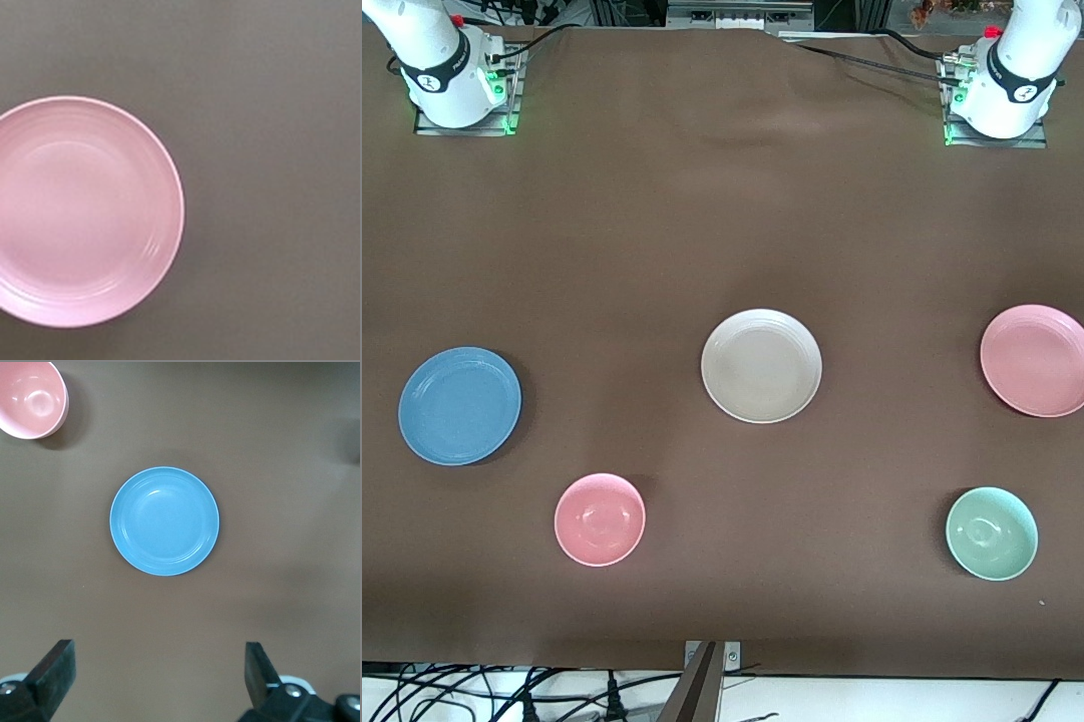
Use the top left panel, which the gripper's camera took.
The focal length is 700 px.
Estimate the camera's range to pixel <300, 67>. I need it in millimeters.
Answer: 619 millimeters.
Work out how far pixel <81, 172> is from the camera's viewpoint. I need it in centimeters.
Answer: 60.0 centimeters.
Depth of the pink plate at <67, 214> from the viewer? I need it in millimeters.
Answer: 603 millimeters.
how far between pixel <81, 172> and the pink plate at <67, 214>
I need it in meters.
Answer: 0.038 meters.
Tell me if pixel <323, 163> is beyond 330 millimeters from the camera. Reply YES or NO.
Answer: YES.
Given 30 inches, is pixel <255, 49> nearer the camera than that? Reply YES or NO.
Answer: YES.
